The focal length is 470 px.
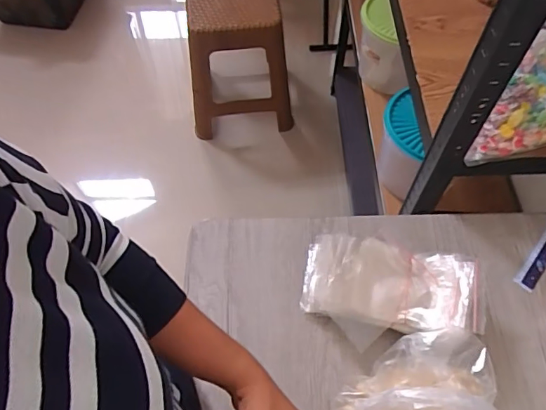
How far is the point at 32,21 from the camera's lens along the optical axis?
6.180ft

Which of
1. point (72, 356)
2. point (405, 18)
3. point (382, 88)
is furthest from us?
point (382, 88)

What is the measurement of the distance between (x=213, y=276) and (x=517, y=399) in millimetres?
435

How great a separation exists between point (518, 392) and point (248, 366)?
0.377 metres

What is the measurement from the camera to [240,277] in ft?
2.269

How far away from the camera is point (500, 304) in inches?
26.47

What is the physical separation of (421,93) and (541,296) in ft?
1.167

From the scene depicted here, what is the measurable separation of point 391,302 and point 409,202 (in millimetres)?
260

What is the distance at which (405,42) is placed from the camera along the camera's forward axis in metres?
0.817

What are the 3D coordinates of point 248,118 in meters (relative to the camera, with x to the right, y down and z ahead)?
(-0.085, -0.298, 1.605)

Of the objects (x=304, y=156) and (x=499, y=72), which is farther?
(x=304, y=156)

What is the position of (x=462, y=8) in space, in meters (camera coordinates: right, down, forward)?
(0.353, -0.365, 0.836)

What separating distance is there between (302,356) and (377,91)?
78.2 centimetres

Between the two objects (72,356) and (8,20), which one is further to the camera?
(8,20)

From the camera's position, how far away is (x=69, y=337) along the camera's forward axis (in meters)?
0.258

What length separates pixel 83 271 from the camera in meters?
0.314

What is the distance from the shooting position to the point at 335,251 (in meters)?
0.639

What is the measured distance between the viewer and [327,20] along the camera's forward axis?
7.454 ft

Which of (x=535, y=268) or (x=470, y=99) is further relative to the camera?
(x=535, y=268)

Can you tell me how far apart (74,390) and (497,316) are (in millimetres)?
594

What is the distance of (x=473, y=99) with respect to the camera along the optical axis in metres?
0.572

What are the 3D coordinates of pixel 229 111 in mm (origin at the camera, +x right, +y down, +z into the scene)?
(-145, -319, 1575)

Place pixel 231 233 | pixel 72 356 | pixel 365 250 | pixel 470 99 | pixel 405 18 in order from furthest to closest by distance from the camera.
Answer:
pixel 405 18 → pixel 231 233 → pixel 365 250 → pixel 470 99 → pixel 72 356
